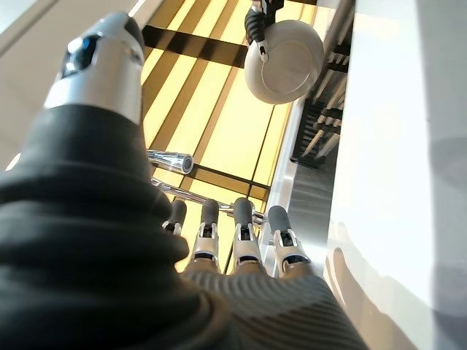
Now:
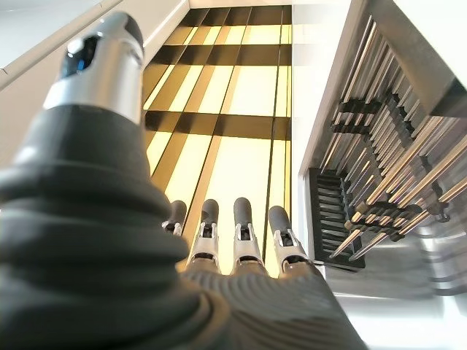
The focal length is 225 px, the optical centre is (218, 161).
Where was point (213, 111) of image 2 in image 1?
[235, 44]
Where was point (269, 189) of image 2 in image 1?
[272, 118]
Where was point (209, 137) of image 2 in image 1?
[228, 68]
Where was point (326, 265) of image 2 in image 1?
[299, 162]
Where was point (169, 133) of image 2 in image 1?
[193, 60]
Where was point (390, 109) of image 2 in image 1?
hidden
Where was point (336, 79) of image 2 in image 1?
[336, 25]
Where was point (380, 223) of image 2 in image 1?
[334, 125]
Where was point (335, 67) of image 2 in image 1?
[337, 15]
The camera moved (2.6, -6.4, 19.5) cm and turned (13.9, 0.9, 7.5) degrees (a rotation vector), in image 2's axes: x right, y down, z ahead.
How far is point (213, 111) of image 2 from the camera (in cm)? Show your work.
Match in image 1: (235, 44)
Lens distortion: small
With the camera's turn undone = (235, 44) rotated by (-13.9, -0.9, -7.5) degrees = (219, 106)
Disparity in x = 219 - 213 = 6 px, too small to triangulate
Depth ≈ 90.8 cm
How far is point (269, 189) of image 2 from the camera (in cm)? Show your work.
Match in image 1: (272, 118)
Lens distortion: small
With the camera's turn undone = (272, 118) rotated by (-13.9, -0.9, -7.5) degrees = (265, 167)
Disparity in y = 167 - 189 = -22 px
Pixels from centre = 167 - 161 = 6 px
Depth = (focal length * move down - pixels from centre * move ahead) / disparity = (225 * (-6.4) - 6 * 19.5) / (-22) = (-1440 - 117) / (-22) = -1557 / (-22) = 70.8 cm
